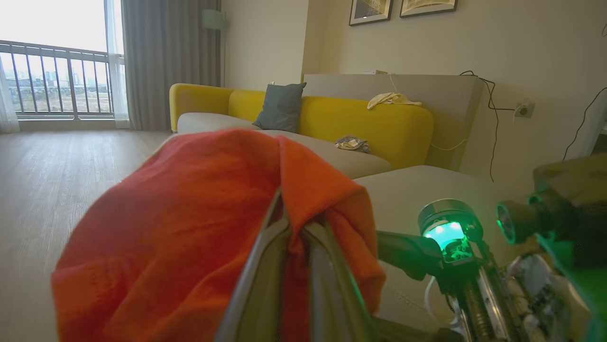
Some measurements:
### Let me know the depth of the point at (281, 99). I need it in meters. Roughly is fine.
1.9 m

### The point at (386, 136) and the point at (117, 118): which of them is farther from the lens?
The point at (117, 118)

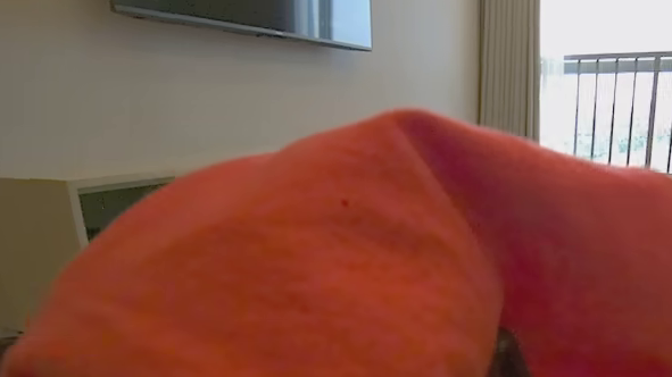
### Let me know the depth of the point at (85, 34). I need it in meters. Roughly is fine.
1.6 m

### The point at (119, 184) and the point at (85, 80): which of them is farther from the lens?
The point at (85, 80)

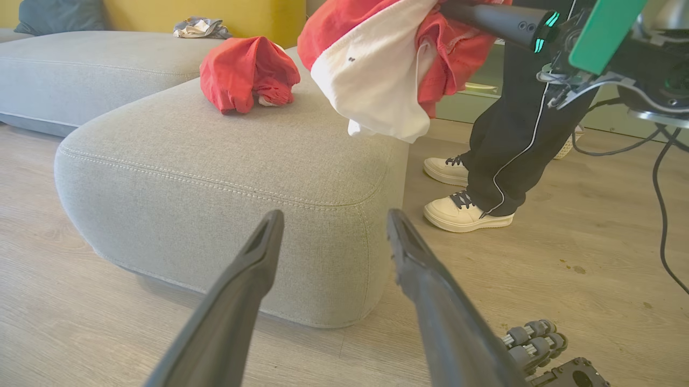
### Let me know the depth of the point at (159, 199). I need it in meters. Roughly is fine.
0.4 m

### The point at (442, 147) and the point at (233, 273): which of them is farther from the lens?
The point at (442, 147)

